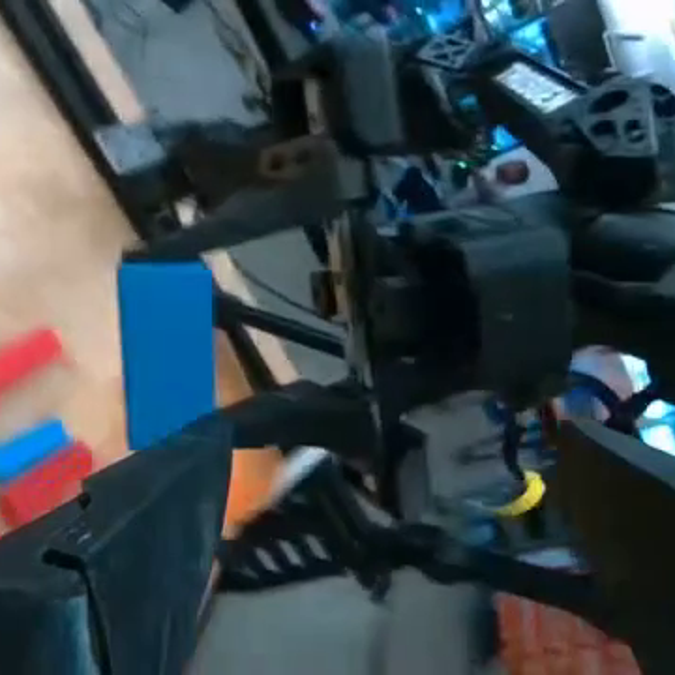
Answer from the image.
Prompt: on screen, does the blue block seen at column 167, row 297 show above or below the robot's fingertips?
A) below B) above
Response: B

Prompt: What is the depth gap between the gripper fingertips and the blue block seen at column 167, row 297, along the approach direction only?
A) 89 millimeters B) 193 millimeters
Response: A

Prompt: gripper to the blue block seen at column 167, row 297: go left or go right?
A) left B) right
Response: A

